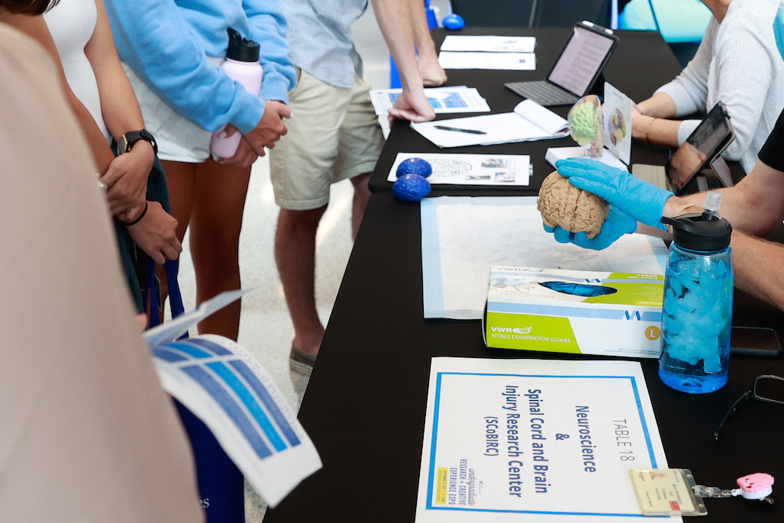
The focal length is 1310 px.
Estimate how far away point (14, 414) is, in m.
0.778
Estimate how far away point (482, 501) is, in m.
1.359
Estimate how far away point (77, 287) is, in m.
0.802
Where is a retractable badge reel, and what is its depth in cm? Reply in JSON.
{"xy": [689, 492], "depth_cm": 135.5}
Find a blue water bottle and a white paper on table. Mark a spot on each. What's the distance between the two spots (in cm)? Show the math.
Blue water bottle: pixel (697, 301), depth ≈ 153.1 cm
White paper on table: pixel (537, 450), depth ≈ 144.3 cm
Offset in the image plane ≈ 24.9 cm
Depth offset = 153.1 − 144.3 = 8.8 cm
Straight-line distance = √(offset in the image plane² + depth offset²) = √(24.9² + 8.8²) = 26.4 cm
